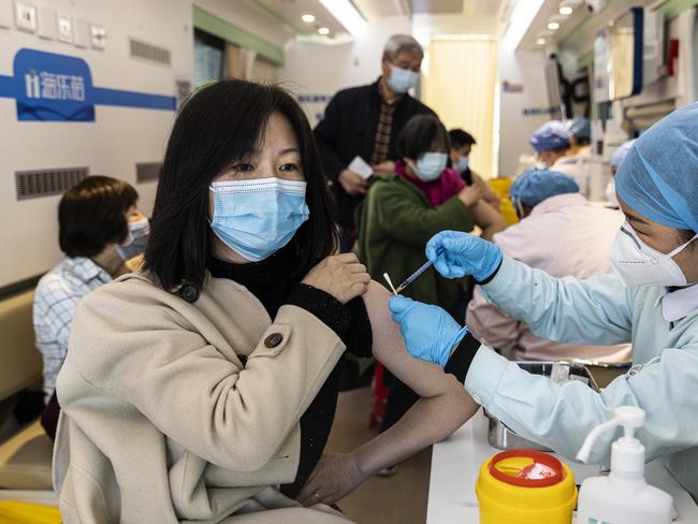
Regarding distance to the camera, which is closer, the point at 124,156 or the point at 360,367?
the point at 360,367

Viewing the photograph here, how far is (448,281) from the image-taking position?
2.94 metres

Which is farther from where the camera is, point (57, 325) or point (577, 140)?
point (577, 140)

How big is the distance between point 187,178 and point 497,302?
28.6 inches

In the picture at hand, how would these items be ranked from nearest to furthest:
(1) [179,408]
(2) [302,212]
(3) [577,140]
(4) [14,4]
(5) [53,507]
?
(1) [179,408] → (2) [302,212] → (5) [53,507] → (4) [14,4] → (3) [577,140]

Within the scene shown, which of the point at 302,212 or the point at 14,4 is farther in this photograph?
the point at 14,4

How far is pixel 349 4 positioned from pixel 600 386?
5193 mm

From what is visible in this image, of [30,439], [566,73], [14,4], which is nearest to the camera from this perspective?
[30,439]

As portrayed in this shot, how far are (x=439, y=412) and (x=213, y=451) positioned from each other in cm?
49

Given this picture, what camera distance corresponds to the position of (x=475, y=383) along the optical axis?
106 cm

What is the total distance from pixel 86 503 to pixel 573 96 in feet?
25.6

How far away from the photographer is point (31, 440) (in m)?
2.12

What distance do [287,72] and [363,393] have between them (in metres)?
4.91

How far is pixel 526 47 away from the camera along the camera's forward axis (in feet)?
27.6

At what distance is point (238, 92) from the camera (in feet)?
4.06

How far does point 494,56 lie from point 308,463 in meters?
8.35

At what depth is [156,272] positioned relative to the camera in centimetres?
119

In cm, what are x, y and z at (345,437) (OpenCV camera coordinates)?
(-2, 84, 323)

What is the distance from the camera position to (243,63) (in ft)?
20.9

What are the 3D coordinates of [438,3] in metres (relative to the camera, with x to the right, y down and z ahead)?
(0.88, -2.53, 6.66)

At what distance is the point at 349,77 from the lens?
24.8 ft

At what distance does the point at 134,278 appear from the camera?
117cm

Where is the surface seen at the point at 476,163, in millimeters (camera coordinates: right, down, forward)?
(1685, -1301, 8992)
